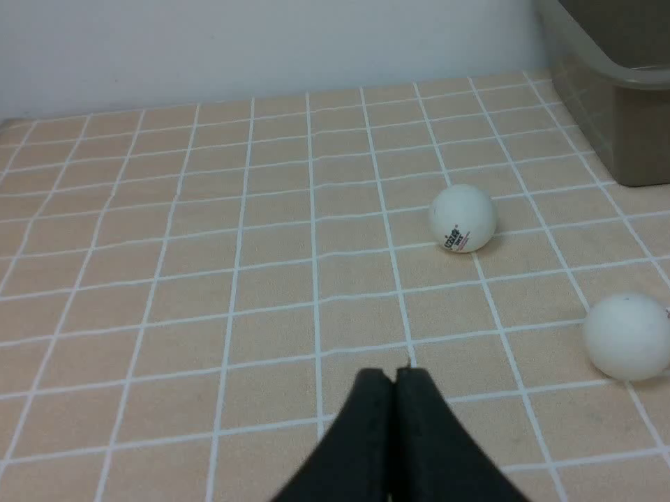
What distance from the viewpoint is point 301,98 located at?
0.567 m

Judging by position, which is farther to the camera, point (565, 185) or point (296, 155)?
point (296, 155)

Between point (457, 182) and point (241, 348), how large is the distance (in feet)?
0.636

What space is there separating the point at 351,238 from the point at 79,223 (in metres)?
0.191

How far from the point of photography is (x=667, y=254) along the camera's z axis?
0.350 metres

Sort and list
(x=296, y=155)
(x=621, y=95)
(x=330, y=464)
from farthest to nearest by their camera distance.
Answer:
1. (x=296, y=155)
2. (x=621, y=95)
3. (x=330, y=464)

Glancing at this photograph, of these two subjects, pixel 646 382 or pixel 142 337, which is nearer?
pixel 646 382

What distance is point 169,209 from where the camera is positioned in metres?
0.448

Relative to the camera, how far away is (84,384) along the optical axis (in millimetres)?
329

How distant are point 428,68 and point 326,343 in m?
0.332

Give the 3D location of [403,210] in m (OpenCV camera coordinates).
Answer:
(0.045, -0.027, 0.415)

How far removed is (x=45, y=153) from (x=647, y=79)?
0.452 m

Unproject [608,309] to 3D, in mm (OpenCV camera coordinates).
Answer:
(125, 27, 280)

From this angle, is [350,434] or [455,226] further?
[455,226]

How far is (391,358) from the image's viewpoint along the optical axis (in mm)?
316

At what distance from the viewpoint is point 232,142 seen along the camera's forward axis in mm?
515

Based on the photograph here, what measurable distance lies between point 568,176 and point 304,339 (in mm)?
220

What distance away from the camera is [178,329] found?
0.352m

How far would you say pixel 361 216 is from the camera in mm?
415

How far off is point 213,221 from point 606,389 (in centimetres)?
26.7

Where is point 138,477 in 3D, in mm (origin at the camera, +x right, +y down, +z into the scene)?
(-85, 99, 282)

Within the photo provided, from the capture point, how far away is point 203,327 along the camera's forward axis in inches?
13.83

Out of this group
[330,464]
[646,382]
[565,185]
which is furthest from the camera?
[565,185]
